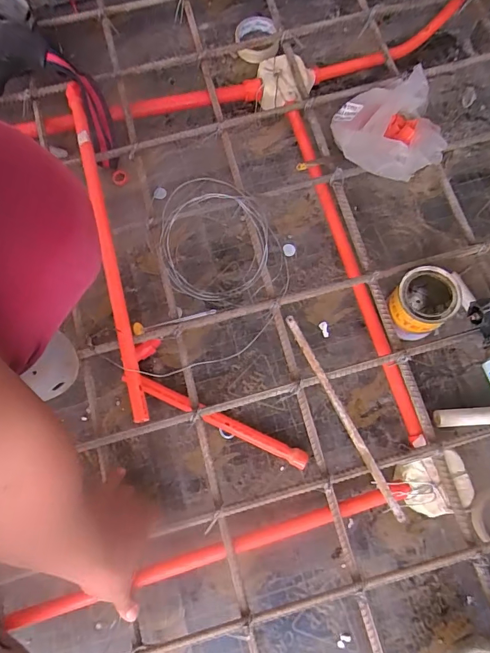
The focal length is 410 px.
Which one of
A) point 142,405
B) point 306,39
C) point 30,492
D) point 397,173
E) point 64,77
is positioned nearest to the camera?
point 30,492

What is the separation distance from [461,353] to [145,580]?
1.910 feet

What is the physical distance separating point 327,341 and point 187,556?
1.249 feet

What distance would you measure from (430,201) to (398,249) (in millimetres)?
123

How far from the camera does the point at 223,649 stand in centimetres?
55.6

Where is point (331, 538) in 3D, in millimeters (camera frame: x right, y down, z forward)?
(126, 311, 592)

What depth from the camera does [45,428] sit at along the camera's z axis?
0.843 ft

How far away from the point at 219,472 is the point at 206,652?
9.31 inches

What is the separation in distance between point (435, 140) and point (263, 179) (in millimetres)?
290

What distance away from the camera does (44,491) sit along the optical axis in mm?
272

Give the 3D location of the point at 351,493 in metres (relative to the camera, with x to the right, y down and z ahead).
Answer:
(0.158, 0.248, 0.602)

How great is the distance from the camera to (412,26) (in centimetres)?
86.1

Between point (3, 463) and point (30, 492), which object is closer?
point (3, 463)

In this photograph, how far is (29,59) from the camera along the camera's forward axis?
684 millimetres

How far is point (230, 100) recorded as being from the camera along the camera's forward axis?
782mm

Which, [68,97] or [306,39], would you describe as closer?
[68,97]

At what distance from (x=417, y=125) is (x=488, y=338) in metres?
0.361

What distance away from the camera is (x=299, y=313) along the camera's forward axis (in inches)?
26.93

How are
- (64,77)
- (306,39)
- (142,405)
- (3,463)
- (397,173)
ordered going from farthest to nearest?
(306,39), (64,77), (397,173), (142,405), (3,463)

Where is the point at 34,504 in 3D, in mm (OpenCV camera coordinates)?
(-145, 123, 277)

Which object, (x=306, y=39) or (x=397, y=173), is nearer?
(x=397, y=173)

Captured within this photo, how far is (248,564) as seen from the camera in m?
0.586

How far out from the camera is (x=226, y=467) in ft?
2.032
